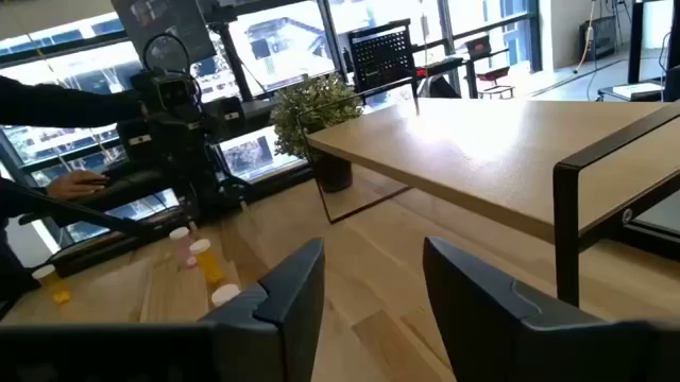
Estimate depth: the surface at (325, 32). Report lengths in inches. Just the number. 111.9
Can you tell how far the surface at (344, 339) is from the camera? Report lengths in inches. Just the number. 13.0
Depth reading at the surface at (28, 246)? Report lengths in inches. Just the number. 26.9
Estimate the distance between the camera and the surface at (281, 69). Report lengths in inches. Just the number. 111.2
